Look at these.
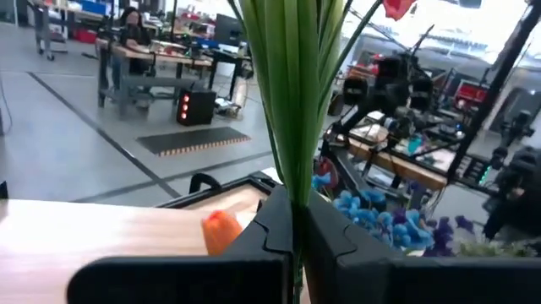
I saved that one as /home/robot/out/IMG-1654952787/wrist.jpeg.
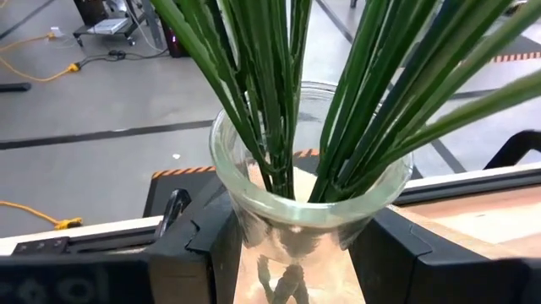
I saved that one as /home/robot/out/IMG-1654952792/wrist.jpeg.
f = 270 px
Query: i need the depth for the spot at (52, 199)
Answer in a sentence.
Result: The camera sees the spot at (52, 199) at a depth of 1.42 metres.
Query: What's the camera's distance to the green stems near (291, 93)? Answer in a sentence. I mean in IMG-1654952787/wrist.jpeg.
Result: Along the camera's viewing axis, the green stems near (291, 93) are 0.09 metres out.
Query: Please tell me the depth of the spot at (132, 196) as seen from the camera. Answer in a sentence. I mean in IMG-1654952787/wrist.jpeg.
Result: From where the picture was taken, the spot at (132, 196) is about 2.05 metres away.
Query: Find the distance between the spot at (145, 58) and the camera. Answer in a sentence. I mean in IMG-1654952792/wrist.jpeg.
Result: The spot at (145, 58) has a depth from the camera of 2.55 metres.
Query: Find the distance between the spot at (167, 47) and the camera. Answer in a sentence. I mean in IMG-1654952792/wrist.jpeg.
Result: The spot at (167, 47) has a depth from the camera of 2.63 metres.
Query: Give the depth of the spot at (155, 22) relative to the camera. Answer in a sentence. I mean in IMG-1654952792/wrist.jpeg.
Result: Measured from the camera, the spot at (155, 22) is 2.51 metres away.
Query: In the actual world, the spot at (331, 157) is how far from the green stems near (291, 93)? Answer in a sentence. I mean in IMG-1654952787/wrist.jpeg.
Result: The vector from the spot at (331, 157) to the green stems near (291, 93) has a length of 0.83 metres.
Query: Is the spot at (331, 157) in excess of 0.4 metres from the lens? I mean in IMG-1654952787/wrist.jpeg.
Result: Yes.
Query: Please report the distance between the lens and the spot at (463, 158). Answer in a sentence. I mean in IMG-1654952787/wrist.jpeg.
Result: The camera is separated from the spot at (463, 158) by 1.57 metres.
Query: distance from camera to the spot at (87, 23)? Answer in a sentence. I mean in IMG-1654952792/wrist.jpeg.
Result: Relative to the camera, the spot at (87, 23) sits at a depth of 2.67 metres.
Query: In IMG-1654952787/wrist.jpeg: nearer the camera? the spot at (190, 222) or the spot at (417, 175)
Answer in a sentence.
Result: Comparing the spot at (190, 222) with the spot at (417, 175), the nearer to the camera is the spot at (190, 222).
